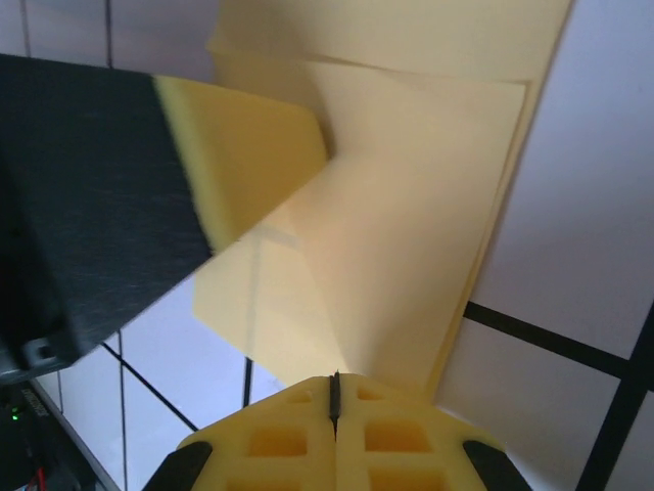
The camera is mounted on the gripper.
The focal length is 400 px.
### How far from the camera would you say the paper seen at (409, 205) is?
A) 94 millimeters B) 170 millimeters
A

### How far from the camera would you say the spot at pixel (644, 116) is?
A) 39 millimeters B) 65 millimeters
B

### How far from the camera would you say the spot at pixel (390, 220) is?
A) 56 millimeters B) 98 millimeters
B

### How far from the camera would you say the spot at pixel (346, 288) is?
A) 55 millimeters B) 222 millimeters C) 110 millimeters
C

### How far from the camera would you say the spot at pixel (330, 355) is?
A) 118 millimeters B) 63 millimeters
A

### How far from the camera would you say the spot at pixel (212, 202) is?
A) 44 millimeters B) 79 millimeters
B

